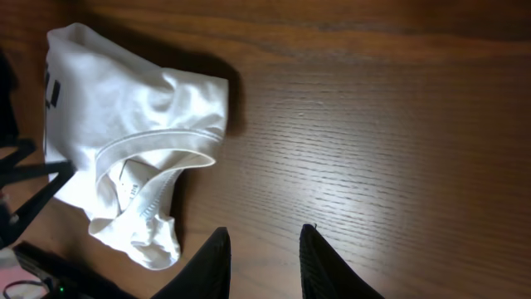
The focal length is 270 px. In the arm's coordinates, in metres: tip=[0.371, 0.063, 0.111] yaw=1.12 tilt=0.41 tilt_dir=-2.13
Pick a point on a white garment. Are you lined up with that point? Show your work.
White garment: at (137, 112)
Spot straight below the gripper: (330, 138)
Error right in the image ≈ -0.149 m
Error up in the image ≈ 0.012 m
Image right, in the arm's axes = (cos(yaw), sin(yaw)) = (cos(1.12), sin(1.12)) = (0.436, 0.900)
Image up, in the arm's axes = (-sin(yaw), cos(yaw)) = (-0.900, 0.436)
Move = error right * image right + error up * image up = -0.149 * (0.436, 0.900) + 0.012 * (-0.900, 0.436) = (-0.076, -0.129) m
New position = tip + move = (0.371, 0.063) + (-0.076, -0.129) = (0.295, -0.066) m
Distance to move = sqrt((-0.076)^2 + (-0.129)^2) = 0.150 m
Lined up (within 0.02 m)? 0.150 >= 0.02, so no
